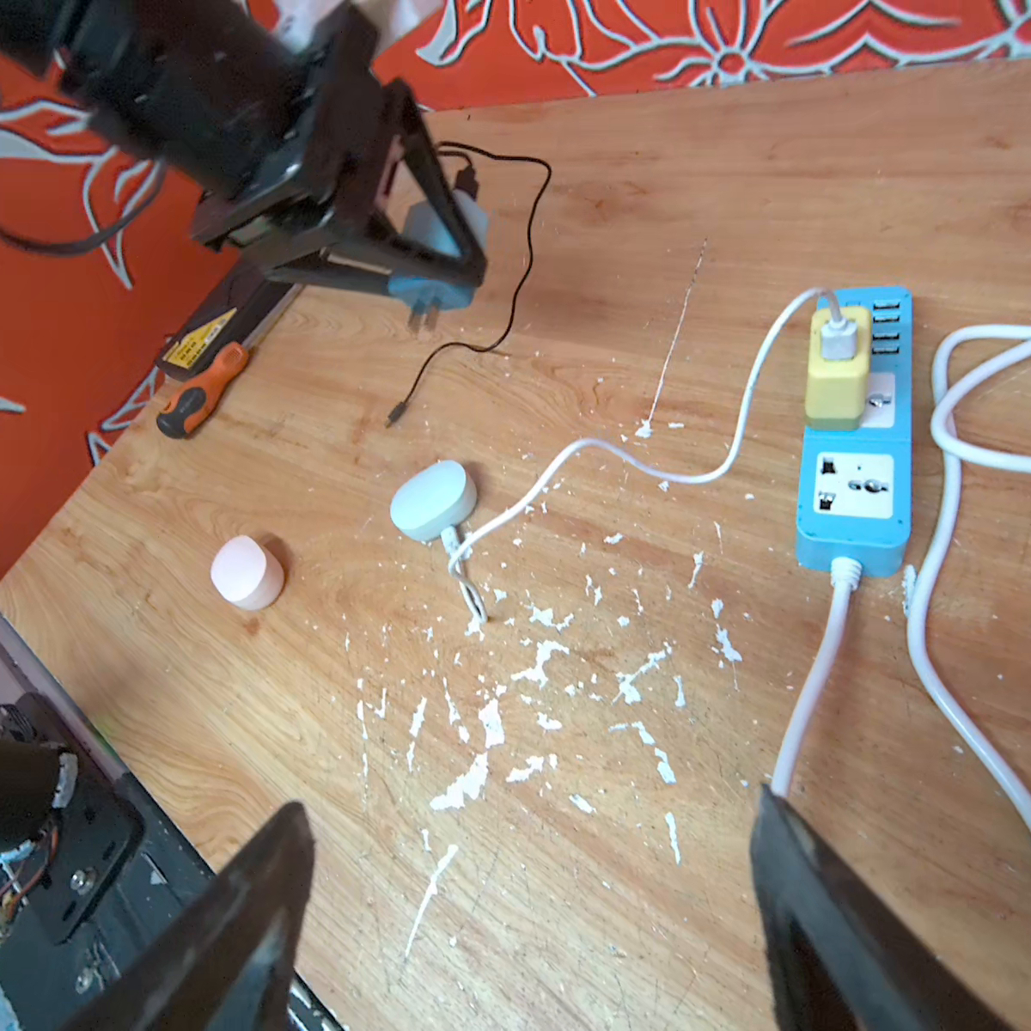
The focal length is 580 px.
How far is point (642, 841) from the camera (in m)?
0.273
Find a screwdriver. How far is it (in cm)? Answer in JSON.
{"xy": [195, 402], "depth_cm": 56.4}
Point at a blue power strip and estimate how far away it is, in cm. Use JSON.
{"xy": [854, 517], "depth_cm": 27.9}
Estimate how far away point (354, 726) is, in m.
0.355
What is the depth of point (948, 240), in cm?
37.4
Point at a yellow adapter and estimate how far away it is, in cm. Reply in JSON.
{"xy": [837, 377], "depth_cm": 27.1}
